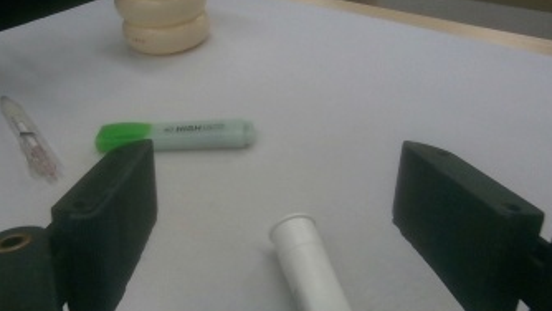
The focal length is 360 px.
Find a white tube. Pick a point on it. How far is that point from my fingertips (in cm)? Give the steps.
Where the fingertips would meet: at (270, 158), depth: about 11.2 cm
White tube: at (314, 282), depth: about 16.3 cm
Forward = object depth - fingertip depth = 16.3 - 11.2 = 5.1 cm
Right of the fingertips: about 2.4 cm
Down from the fingertips: about 5.9 cm
Distance = sqrt(forward^2 + right^2 + down^2) = sqrt(5.1^2 + 2.4^2 + 5.9^2) = 8.2 cm
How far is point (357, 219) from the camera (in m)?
0.22
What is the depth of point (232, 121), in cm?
27.7
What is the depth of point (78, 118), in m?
0.32
